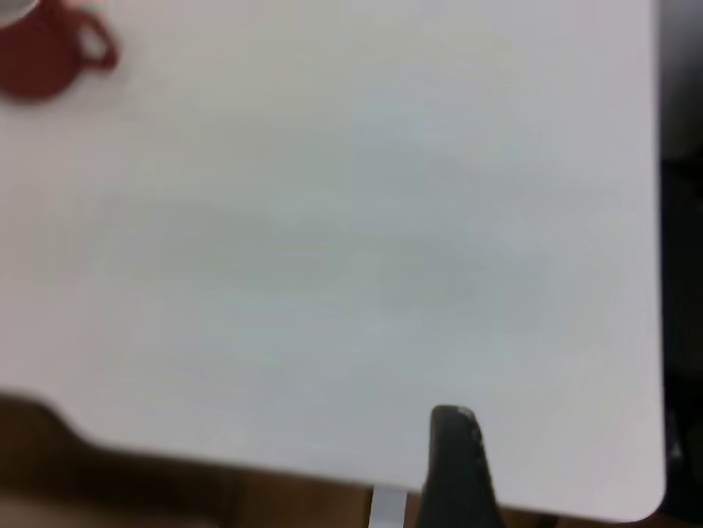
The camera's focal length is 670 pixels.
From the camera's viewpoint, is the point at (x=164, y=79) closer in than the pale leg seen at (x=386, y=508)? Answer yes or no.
No.
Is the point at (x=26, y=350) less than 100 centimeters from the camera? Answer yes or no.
Yes.
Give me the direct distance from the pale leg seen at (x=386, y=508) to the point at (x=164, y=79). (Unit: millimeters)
402 millimeters.
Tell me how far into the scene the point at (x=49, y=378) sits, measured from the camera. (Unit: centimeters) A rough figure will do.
48 centimeters.
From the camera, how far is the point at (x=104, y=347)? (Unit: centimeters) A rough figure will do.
50 centimeters.
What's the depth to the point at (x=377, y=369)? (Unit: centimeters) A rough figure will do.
50 centimeters.
